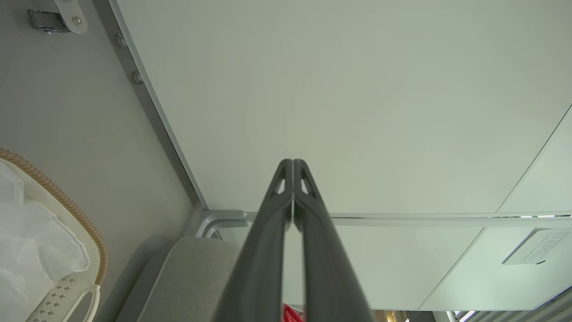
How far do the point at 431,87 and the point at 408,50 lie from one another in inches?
4.57

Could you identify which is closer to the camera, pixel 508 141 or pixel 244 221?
pixel 508 141

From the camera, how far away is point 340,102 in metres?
0.579

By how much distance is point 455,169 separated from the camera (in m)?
0.677

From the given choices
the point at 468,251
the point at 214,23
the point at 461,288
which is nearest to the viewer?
the point at 214,23

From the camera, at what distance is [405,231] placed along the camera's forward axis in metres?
0.882

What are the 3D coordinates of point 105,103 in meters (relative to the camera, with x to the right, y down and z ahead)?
(-0.460, -0.123, 0.535)

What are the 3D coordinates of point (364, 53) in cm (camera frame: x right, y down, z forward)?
(17.7, -22.7, 49.8)

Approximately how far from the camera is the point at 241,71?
1.807ft

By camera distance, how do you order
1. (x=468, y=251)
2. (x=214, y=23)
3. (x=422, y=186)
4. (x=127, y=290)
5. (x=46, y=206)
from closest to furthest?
(x=46, y=206), (x=214, y=23), (x=127, y=290), (x=422, y=186), (x=468, y=251)

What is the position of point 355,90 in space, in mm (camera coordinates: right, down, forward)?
(173, -158, 555)

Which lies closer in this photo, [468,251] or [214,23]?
[214,23]

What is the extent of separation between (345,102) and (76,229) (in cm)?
61.3

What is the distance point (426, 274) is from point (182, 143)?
1.293 metres

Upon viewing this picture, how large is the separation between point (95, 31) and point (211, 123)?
349 mm

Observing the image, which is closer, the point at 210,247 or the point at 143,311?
the point at 143,311

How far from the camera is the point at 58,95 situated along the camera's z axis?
42.4 centimetres

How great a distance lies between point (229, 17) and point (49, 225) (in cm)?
50.9

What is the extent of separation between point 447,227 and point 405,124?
0.548 meters

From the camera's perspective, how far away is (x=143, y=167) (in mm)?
664

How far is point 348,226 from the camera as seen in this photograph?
2.937 ft

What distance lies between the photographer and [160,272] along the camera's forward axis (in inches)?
22.14

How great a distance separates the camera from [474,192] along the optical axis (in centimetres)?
73.4
